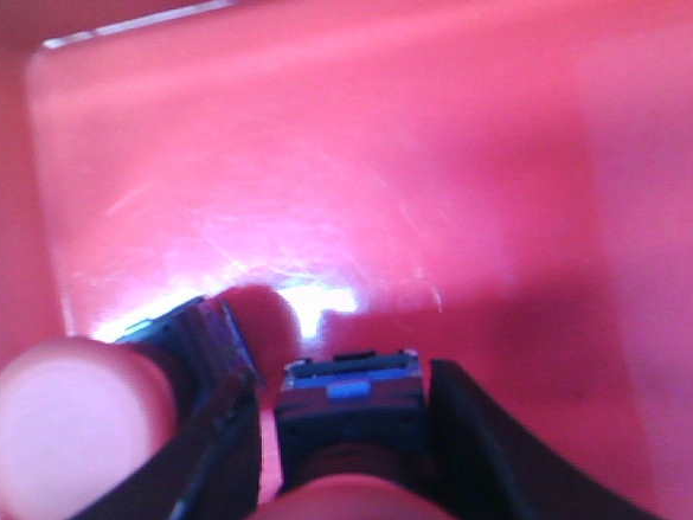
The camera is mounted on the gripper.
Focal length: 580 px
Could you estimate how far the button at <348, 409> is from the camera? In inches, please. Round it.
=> 4
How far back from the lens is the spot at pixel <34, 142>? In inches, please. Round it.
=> 8
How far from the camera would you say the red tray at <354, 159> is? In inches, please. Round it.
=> 7
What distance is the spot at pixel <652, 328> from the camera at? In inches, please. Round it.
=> 7
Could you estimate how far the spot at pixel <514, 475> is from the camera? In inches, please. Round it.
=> 3
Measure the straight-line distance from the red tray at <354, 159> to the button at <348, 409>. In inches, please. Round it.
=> 4
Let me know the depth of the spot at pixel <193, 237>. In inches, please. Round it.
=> 7
